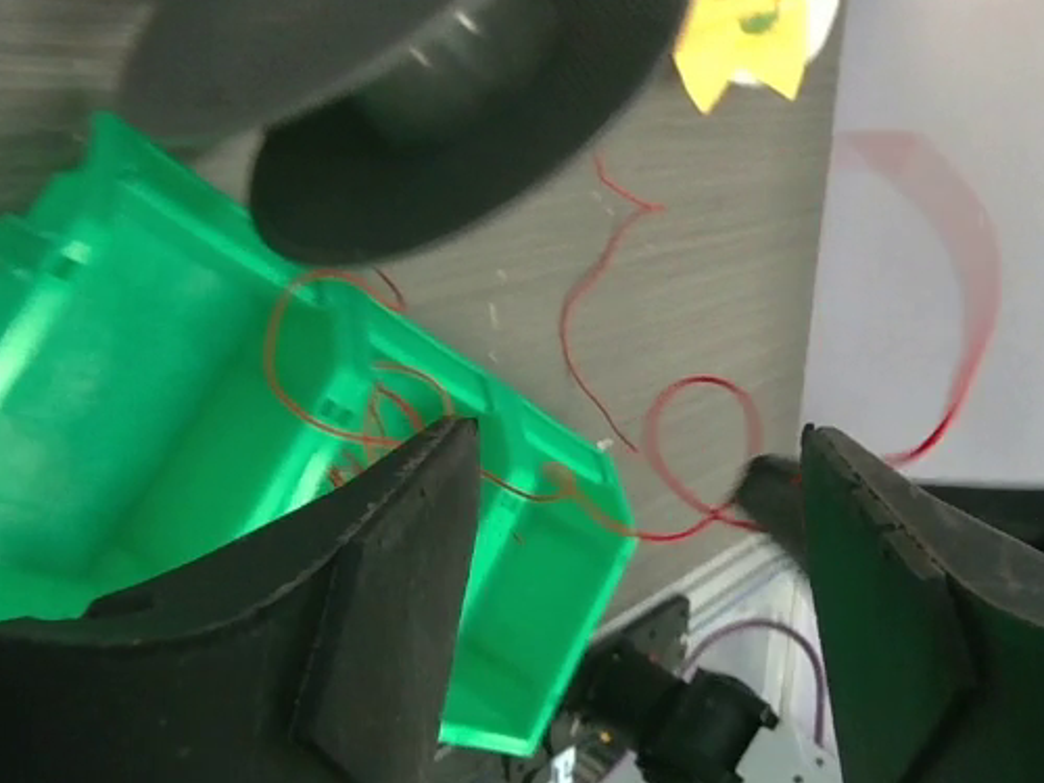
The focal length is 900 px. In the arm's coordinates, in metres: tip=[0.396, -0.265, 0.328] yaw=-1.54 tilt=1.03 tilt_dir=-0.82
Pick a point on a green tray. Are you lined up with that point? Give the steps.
Green tray: pixel (82, 449)
Going straight down, the gripper lands at: (88, 263)
Offset right in the image ≈ 0.013 m
Offset up in the image ≈ -0.090 m
Image right, in the arm's axes = (cos(yaw), sin(yaw)) = (cos(-1.54), sin(-1.54)) = (0.031, -1.000)
Image up, in the arm's axes = (-sin(yaw), cos(yaw)) = (1.000, 0.031)
Move = offset right * image right + offset up * image up = 0.013 * (0.031, -1.000) + (-0.090) * (1.000, 0.031) = (-0.090, -0.016) m
New position = tip + move = (0.396, -0.265) + (-0.090, -0.016) = (0.306, -0.281) m
Length of the move = sqrt((-0.090)^2 + (-0.016)^2) = 0.091 m
Lined up (within 0.02 m)? 0.091 >= 0.02, so no
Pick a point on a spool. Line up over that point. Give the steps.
Spool: pixel (420, 17)
Going straight down, the gripper lands at: (88, 263)
Offset right in the image ≈ 0.054 m
Offset up in the image ≈ 0.072 m
Image right, in the arm's axes = (cos(yaw), sin(yaw)) = (cos(-1.54), sin(-1.54)) = (0.031, -1.000)
Image up, in the arm's axes = (-sin(yaw), cos(yaw)) = (1.000, 0.031)
Move = offset right * image right + offset up * image up = 0.054 * (0.031, -1.000) + 0.072 * (1.000, 0.031) = (0.074, -0.052) m
New position = tip + move = (0.396, -0.265) + (0.074, -0.052) = (0.470, -0.317) m
Length of the move = sqrt(0.074^2 + (-0.052)^2) = 0.090 m
Lined up to begin with (within 0.02 m)? 0.090 >= 0.02, so no
